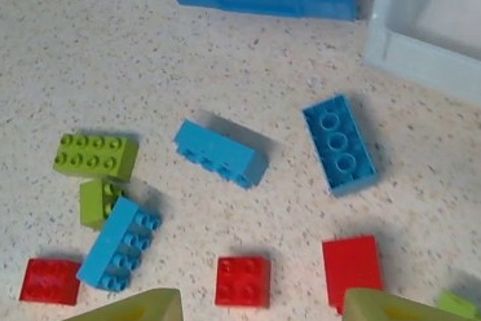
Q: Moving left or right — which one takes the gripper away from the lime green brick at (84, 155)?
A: Right.
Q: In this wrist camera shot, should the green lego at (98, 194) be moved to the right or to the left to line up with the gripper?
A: Right.
